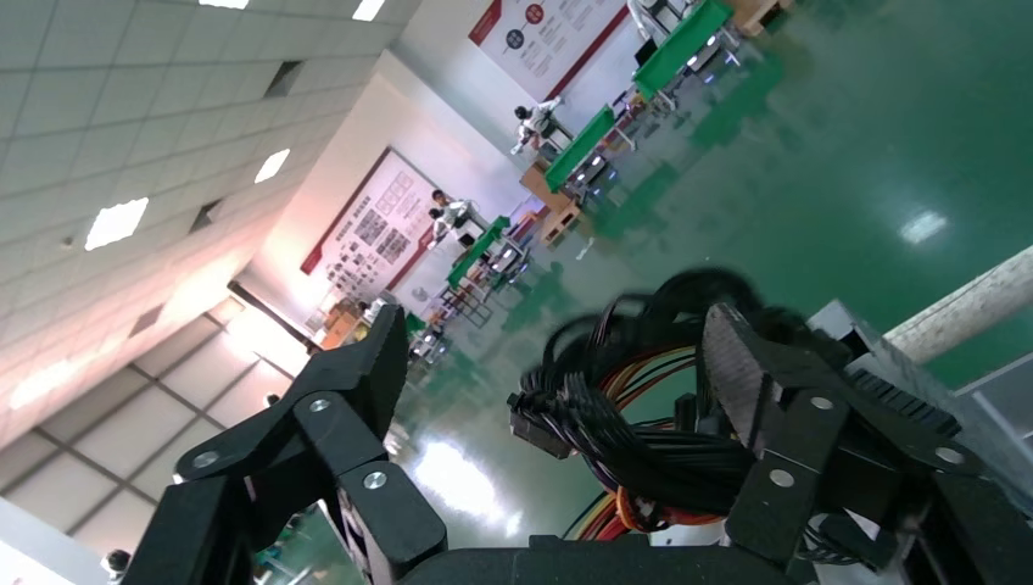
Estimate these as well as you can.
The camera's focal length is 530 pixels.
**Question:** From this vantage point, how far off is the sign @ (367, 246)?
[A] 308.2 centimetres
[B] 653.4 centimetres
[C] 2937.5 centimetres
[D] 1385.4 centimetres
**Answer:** B

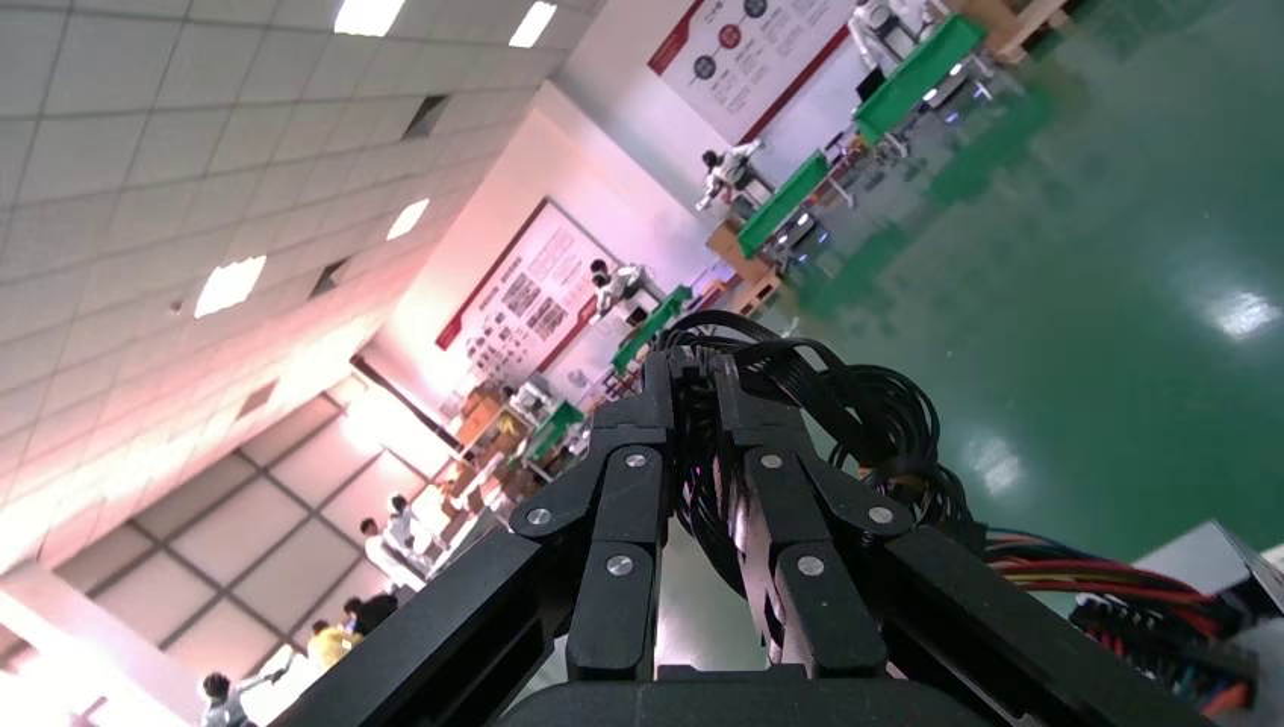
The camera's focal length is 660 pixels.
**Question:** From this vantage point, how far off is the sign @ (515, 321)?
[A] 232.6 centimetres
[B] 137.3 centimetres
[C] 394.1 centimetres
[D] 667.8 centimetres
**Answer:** D

